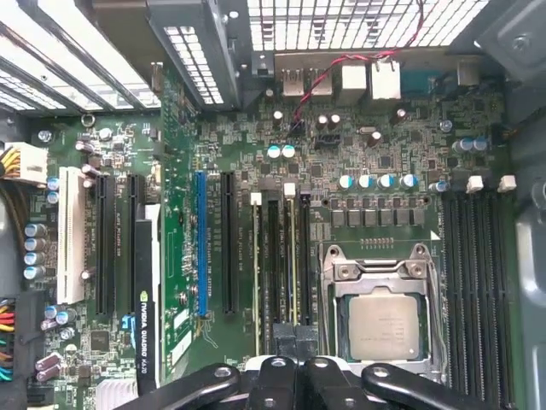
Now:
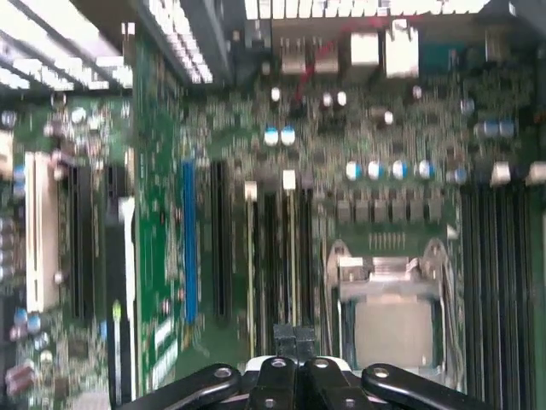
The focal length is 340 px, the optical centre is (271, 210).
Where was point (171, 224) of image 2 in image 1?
[187, 227]
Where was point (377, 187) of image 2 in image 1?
[368, 196]
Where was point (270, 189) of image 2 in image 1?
[273, 197]
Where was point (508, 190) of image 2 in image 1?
[483, 198]
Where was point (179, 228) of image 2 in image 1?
[193, 231]
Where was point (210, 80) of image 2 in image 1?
[221, 103]
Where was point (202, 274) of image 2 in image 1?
[212, 273]
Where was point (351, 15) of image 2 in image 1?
[341, 47]
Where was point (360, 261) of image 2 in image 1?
[353, 261]
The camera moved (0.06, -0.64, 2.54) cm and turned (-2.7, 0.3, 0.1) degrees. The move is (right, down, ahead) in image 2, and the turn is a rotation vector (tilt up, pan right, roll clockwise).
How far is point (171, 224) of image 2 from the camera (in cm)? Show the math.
Same point in image 1: (187, 227)
Lens distortion: small
With the camera's turn undone = (187, 227) rotated by (2.7, -0.3, -0.1) degrees = (185, 211)
Shift in x = 185 - 171 = 14 px
Pixels from centre = 185 - 271 = -86 px
Depth = (focal length × move right - pixels from centre × move ahead) / shift = (340 × 0.06 - (-86) × 2.54) / 14 = (20.4 - (-218.44)) / 14 = 238.84 / 14 = 17.1 cm
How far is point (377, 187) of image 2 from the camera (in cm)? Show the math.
Same point in image 1: (368, 196)
Lens distortion: small
With the camera's turn undone = (368, 196) rotated by (2.7, -0.3, -0.1) degrees = (366, 180)
Shift in x = 366 - 377 = -11 px
Pixels from centre = 366 - 271 = 95 px
Depth = (focal length × move right - pixels from centre × move ahead) / shift = (340 × 0.06 - 95 × 2.54) / (-11) = (20.4 - 241.3) / (-11) = -220.9 / (-11) = 20.1 cm
